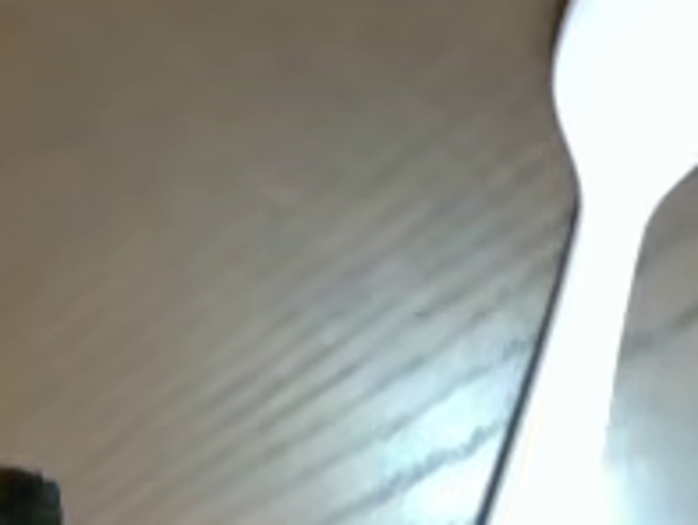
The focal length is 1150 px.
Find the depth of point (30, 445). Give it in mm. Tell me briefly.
Along the camera's viewing axis, point (30, 445) is 235 millimetres out.

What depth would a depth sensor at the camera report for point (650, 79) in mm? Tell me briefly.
Point (650, 79) lies at roughly 192 millimetres from the camera.

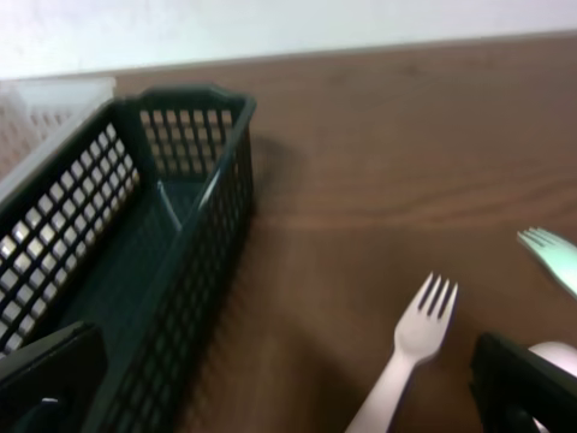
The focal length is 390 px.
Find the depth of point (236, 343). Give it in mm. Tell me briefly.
Along the camera's viewing axis, point (236, 343) is 240 millimetres out.

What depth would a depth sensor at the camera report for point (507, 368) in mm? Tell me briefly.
Point (507, 368) lies at roughly 81 millimetres from the camera.

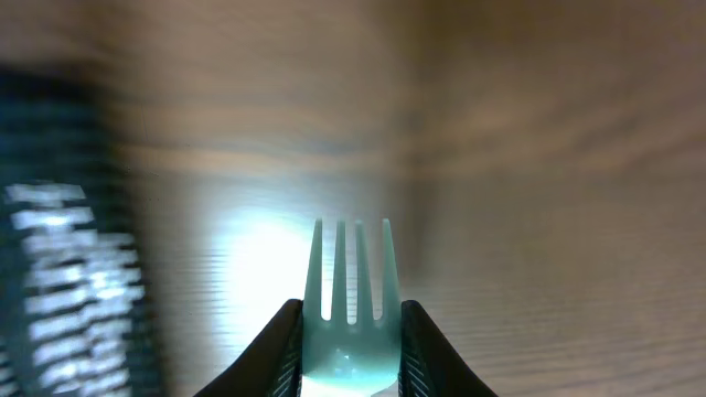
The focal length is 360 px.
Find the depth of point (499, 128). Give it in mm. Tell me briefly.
Along the camera's viewing axis, point (499, 128) is 203 millimetres out.

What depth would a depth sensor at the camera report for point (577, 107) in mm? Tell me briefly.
Point (577, 107) lies at roughly 198 millimetres from the camera.

